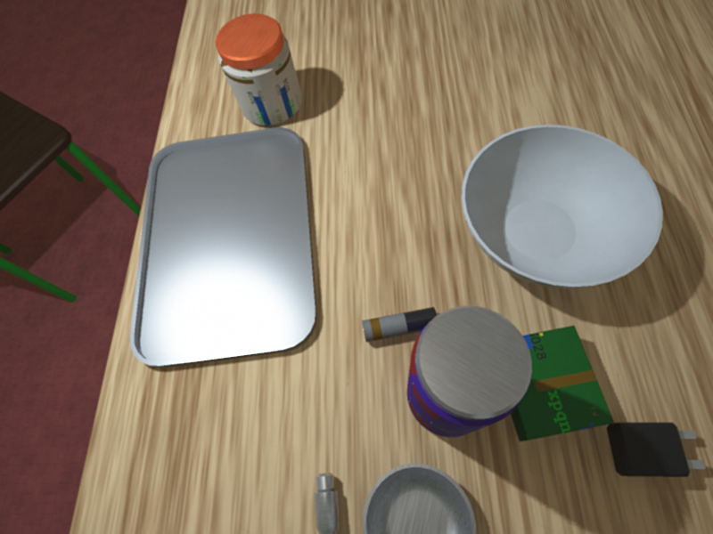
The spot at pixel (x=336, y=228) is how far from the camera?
The distance from the camera to the spot at pixel (x=336, y=228) is 47.1cm.
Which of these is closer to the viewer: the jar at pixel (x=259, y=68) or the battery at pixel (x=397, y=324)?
Between the jar at pixel (x=259, y=68) and the battery at pixel (x=397, y=324), the one that comes first in depth is the battery.
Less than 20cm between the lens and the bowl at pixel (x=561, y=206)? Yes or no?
No.
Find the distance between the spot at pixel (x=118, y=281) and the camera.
The depth of the spot at pixel (x=118, y=281) is 153.9cm.
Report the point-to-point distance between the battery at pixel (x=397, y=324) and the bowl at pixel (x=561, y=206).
The 3D distance between the battery at pixel (x=397, y=324) and the bowl at pixel (x=561, y=206) comes to 22.0cm.
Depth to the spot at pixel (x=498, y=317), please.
The distance from the camera to the spot at pixel (x=498, y=317) comes out to 26.1cm.
